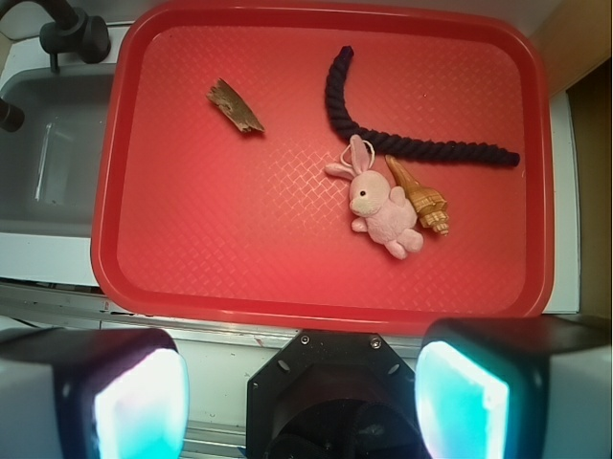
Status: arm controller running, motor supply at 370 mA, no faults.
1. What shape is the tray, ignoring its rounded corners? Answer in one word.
Rectangular
2. Tell me how far into the scene the spot at (448, 197) sits, measured from the camera. Roughly is fine.
~27 centimetres
3. Given 20 centimetres, is the grey-brown pointed wood chip near (236, 105) nearer the camera than that?
Nope
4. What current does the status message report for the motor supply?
370 mA
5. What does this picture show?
It shows a red tray seen from above, holding a few small objects, with parts of a gripper at the bottom edge.
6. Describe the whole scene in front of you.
A red tray with a textured surface holds a pink plush rabbit, a spiral seashell, a dark twisted rope and a piece of brown wood. There is a grey sink with a dark tap to the left of the tray. Your gripper is at the bottom of the view, with bright bluish light on both sides.
7. distance from camera to the spot at (200, 23)? Roughly is fine.
~30 centimetres
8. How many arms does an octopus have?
An octopus has eight arms.
9. does the spot at (255, 389) exceed 40 centimetres in distance from the camera
Nope
